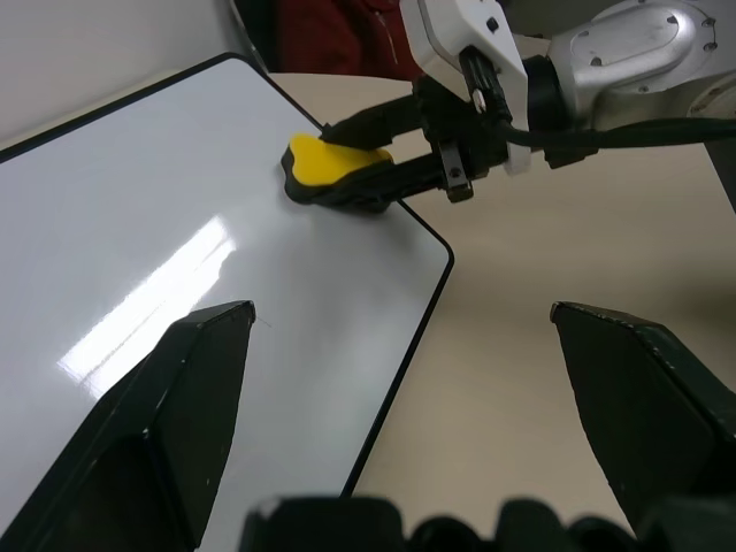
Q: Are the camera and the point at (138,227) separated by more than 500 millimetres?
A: no
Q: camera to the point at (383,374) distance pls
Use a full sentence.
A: Judging by eye, the point at (383,374) is 249 millimetres from the camera.
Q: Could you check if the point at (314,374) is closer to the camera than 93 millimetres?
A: no
